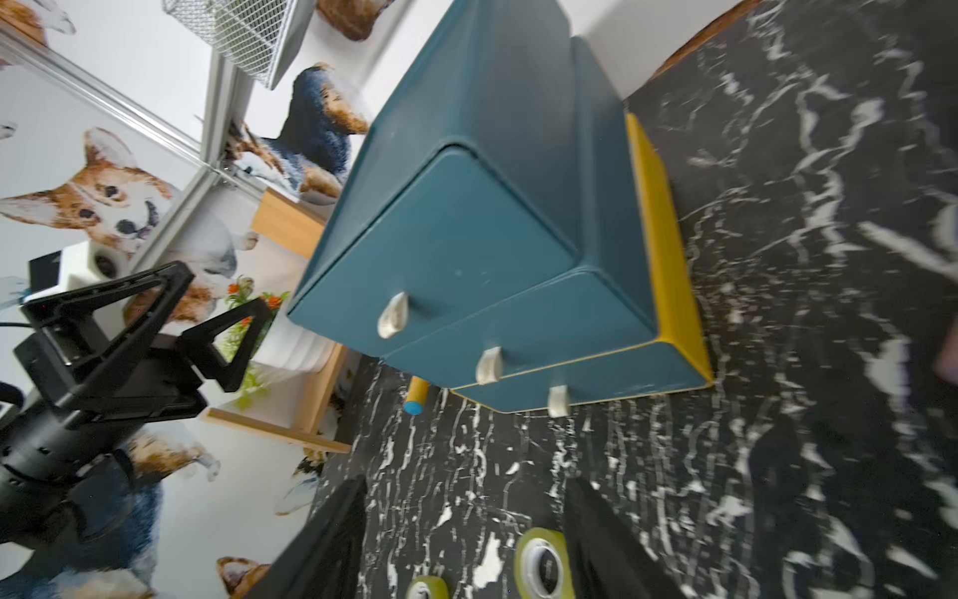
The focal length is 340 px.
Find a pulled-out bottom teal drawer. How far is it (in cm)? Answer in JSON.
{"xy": [650, 369], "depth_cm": 20.8}
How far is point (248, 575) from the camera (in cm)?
59.7
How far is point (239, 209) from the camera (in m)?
0.724
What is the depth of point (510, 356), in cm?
22.4
